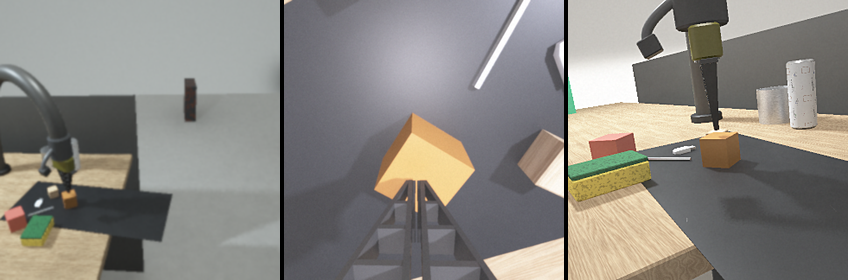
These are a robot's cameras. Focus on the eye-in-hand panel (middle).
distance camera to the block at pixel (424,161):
13.4cm
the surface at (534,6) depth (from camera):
14.6cm
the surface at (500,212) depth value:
20.1cm
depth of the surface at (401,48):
15.1cm
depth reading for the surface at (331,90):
15.9cm
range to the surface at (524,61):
15.8cm
